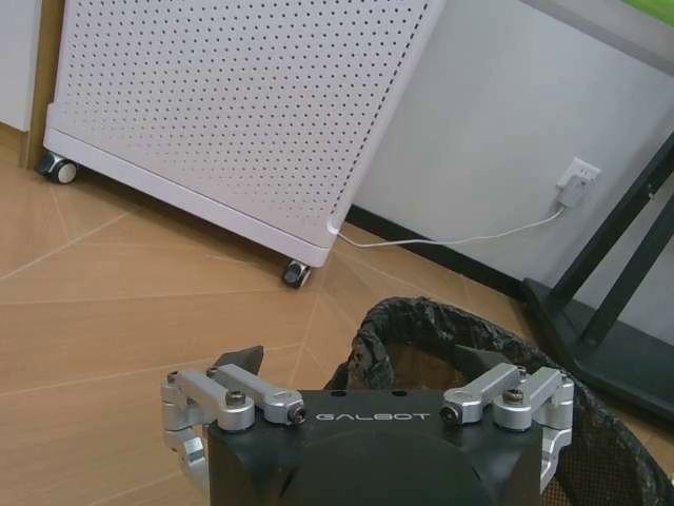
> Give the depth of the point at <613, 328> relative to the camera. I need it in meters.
About 1.136 meters.
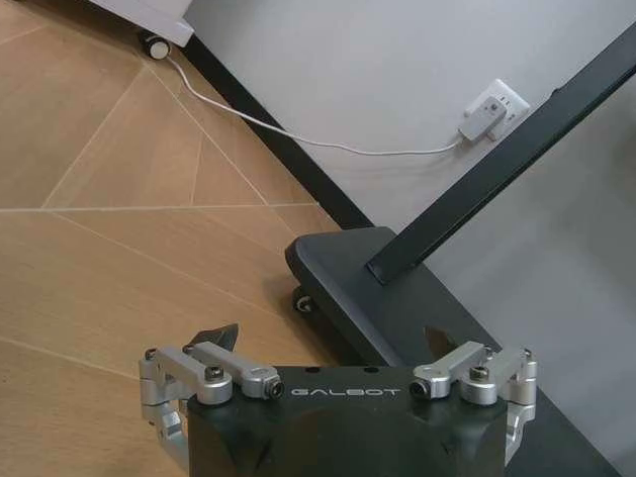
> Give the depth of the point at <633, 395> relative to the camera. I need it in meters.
About 0.716 meters.
